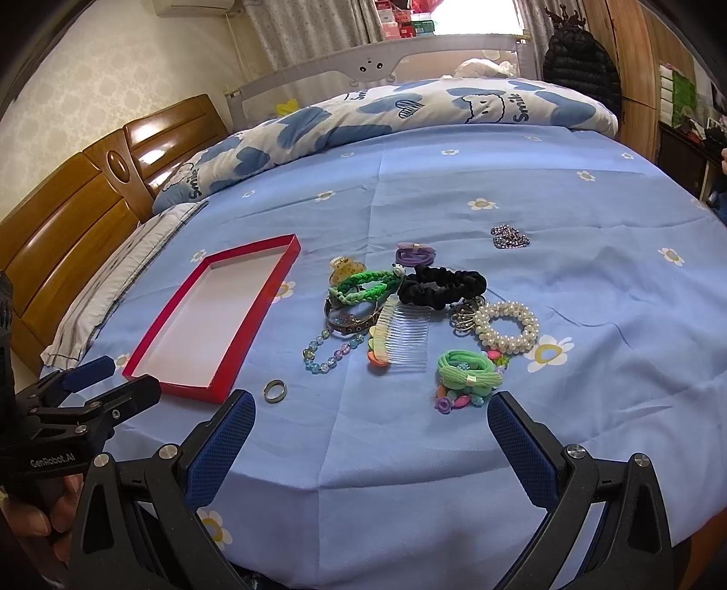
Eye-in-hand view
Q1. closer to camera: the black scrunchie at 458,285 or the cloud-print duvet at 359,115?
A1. the black scrunchie

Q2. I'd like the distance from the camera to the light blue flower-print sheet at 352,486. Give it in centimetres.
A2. ~16.7 cm

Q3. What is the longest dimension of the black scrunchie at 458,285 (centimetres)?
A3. ~8.2 cm

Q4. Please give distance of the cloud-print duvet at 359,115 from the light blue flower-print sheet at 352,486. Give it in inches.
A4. ~39.5 in

